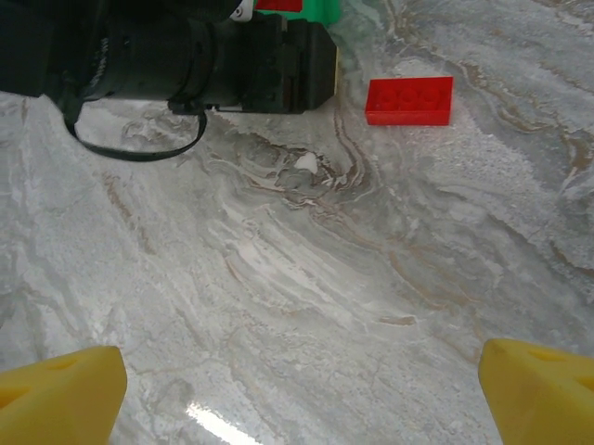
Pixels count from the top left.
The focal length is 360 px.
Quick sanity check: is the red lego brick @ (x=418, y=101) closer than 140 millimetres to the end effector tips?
No
